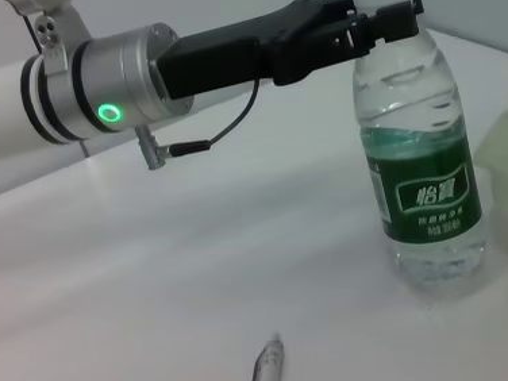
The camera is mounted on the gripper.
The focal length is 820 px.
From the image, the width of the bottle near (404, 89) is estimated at fifty-six millimetres.
